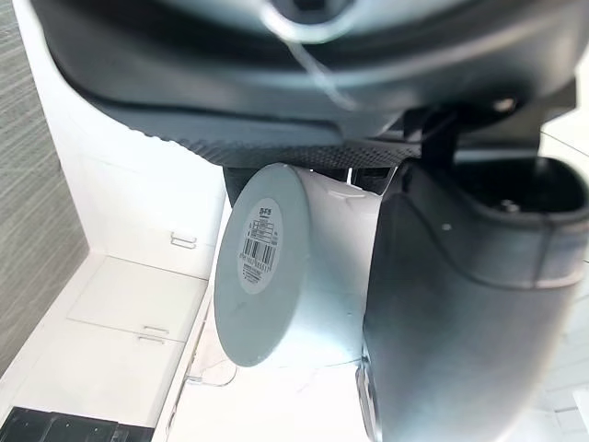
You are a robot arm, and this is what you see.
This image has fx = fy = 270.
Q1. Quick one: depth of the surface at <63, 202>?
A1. 1.391 m

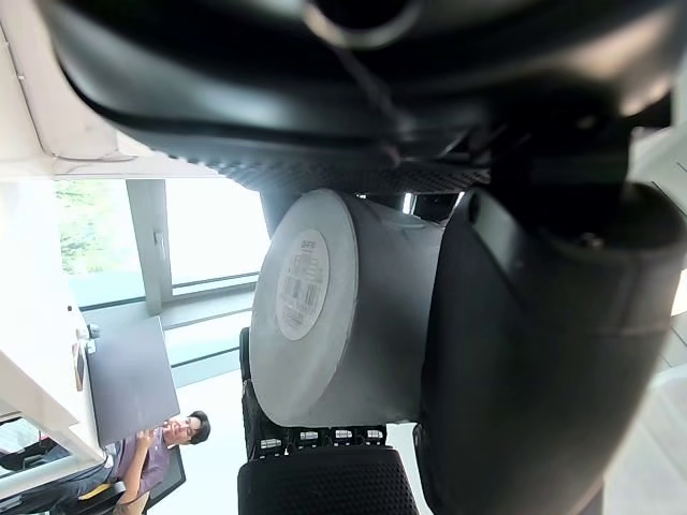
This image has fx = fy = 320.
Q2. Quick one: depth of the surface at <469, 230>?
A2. 0.059 m

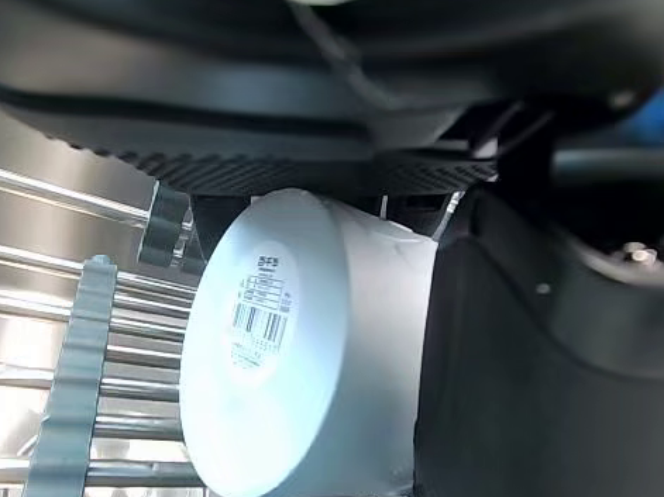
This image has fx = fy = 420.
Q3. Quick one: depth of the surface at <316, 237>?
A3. 0.082 m

